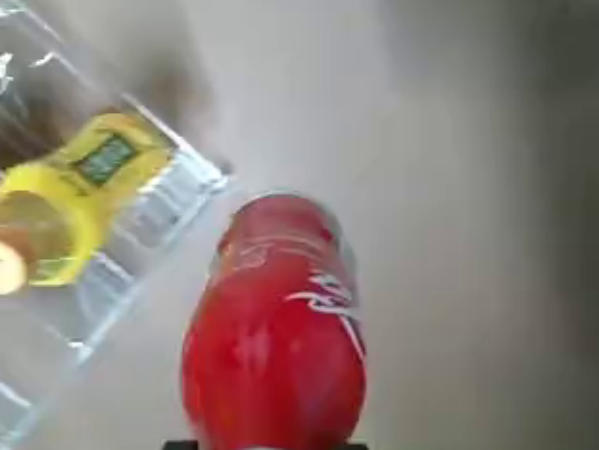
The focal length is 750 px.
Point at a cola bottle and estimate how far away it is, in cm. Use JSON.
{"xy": [273, 337], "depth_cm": 18.5}
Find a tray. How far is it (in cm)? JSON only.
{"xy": [98, 325], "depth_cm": 60.8}
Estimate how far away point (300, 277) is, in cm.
20.8
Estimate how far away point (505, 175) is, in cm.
54.3
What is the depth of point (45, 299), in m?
0.603
